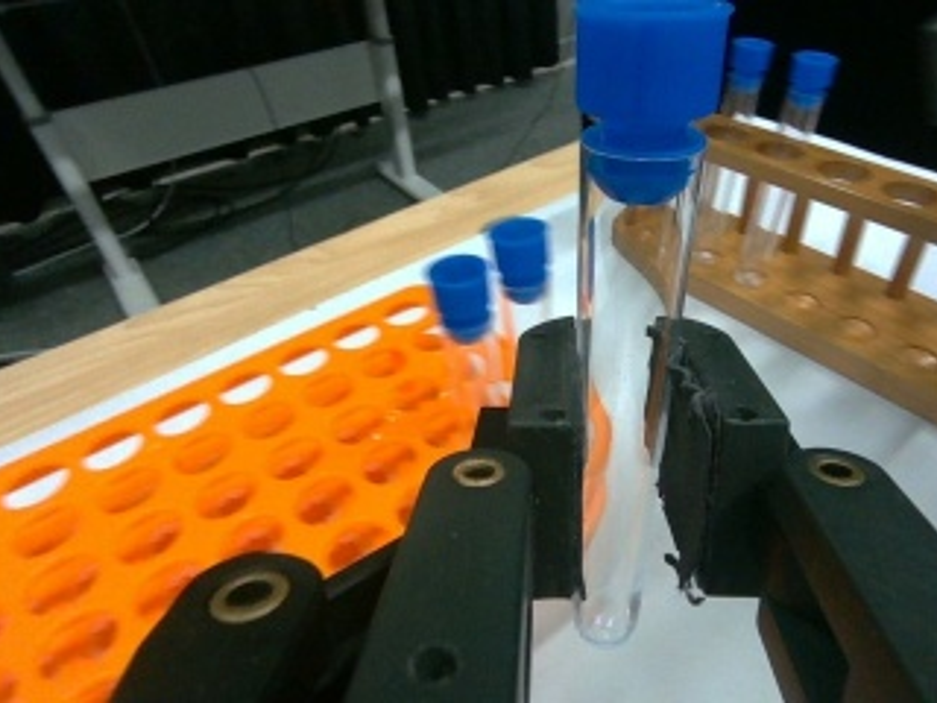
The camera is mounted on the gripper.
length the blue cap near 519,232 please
It measures roughly 2.3cm.

